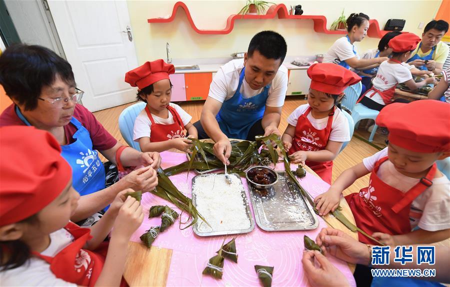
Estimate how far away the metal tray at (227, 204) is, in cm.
96.5
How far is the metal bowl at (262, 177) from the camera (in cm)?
125.8
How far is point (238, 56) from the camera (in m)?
4.750
